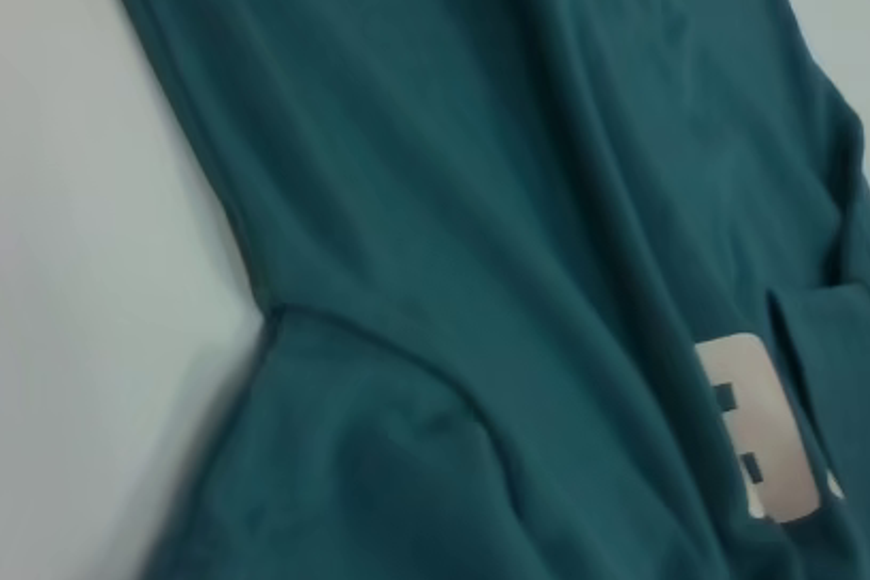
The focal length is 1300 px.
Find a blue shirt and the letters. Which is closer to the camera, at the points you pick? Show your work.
Blue shirt: at (559, 357), depth ≈ 31.8 cm
Letters: at (755, 429), depth ≈ 36.1 cm
Comparison: 31.8 < 36.1
Answer: blue shirt
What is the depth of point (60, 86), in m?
0.22
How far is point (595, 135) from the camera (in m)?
0.35
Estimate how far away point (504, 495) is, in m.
0.26
